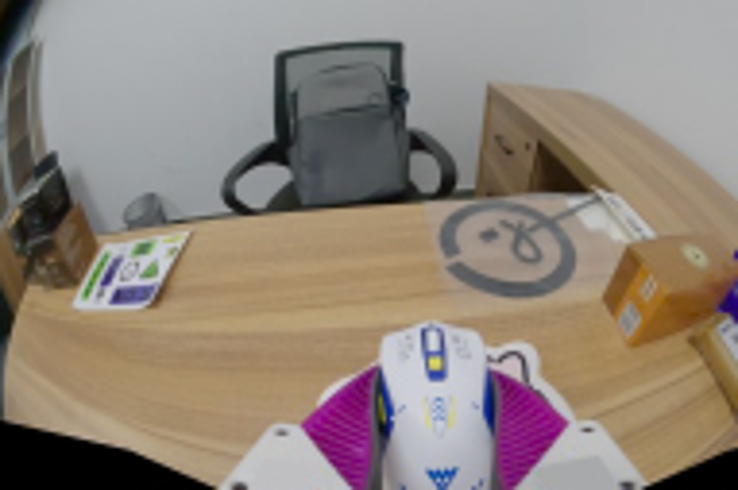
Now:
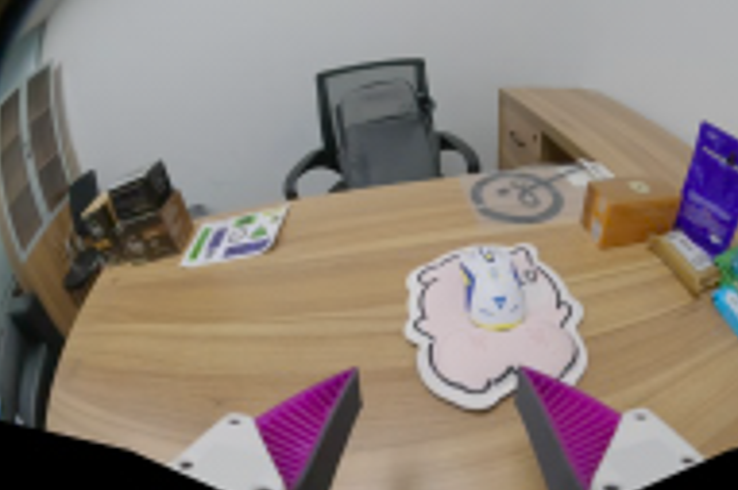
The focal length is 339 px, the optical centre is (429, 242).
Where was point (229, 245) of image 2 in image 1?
[119, 285]
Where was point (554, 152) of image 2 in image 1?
[551, 167]
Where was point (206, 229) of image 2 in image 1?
[106, 254]
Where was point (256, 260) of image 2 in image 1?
[138, 318]
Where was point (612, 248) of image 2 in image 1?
[645, 346]
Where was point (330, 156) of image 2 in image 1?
[281, 150]
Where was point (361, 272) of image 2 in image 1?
[254, 371]
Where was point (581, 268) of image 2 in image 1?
[601, 387]
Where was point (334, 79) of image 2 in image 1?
[295, 59]
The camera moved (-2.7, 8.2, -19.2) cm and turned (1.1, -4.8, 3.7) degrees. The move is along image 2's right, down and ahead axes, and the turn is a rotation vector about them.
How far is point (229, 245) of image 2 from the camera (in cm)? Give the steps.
Same point in image 1: (119, 285)
Lens distortion: too large to triangulate
Depth ~ 51.1 cm
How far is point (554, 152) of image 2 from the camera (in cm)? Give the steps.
Same point in image 1: (551, 167)
Lens distortion: too large to triangulate
Depth ~ 97.5 cm
